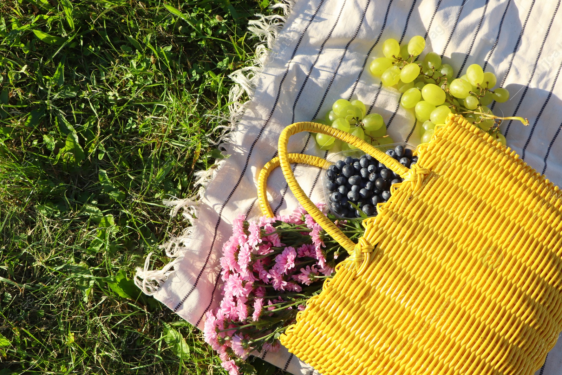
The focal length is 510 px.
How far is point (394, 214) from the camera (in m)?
0.407
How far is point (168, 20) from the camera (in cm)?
59.6
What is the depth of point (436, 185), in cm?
41.1
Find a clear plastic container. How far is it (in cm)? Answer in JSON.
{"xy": [357, 155], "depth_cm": 52.0}
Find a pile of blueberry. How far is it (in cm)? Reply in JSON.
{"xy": [363, 182], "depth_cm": 48.4}
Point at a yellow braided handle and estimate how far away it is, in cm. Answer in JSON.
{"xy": [298, 188], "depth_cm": 42.9}
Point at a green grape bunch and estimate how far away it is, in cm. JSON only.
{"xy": [440, 88], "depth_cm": 53.0}
